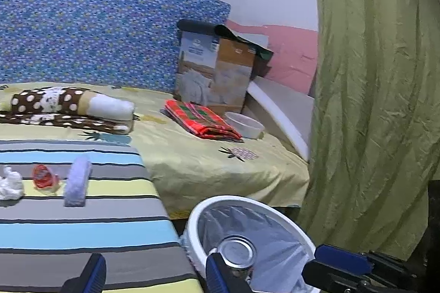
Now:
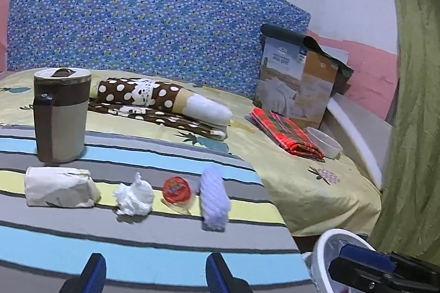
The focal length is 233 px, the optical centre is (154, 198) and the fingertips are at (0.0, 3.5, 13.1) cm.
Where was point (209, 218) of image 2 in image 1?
[66, 196]
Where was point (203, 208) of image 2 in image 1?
[64, 188]
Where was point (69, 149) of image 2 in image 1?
out of view
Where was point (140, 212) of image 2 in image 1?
[10, 197]
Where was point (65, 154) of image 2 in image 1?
out of view
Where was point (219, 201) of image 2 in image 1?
[75, 181]
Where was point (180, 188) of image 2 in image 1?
[45, 174]
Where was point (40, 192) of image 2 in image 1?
out of view
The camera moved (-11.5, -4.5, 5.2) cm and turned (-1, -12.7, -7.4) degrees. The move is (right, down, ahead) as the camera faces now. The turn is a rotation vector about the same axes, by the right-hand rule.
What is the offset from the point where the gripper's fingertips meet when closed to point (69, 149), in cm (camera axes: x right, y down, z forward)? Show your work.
Match in image 1: out of view, so can't triangulate
Depth ≈ 33.2 cm
Right of the camera ≈ -12.8 cm
Down from the camera ≈ -7.5 cm
Offset = (right, down, depth) - fingertips = (-12.8, -7.5, 33.2) - (0.0, 3.5, 13.1) = (-12.8, -11.0, 20.1) cm
Between the fingers? no
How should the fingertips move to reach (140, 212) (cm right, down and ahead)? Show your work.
Match in image 1: (10, 197)
Lens distortion: too large to triangulate
Depth ≈ 27.0 cm
Right of the camera = (x - centre x) · depth / focal length = (140 - 154) · 27.0 / 233 = -1.6 cm
Down from the camera = (y - centre y) · depth / focal length = (212 - 198) · 27.0 / 233 = 1.6 cm
Offset = (right, down, depth) - fingertips = (-1.6, 1.6, 27.0) - (0.0, 3.5, 13.1) = (-1.6, -1.9, 13.9) cm
Between the fingers? no
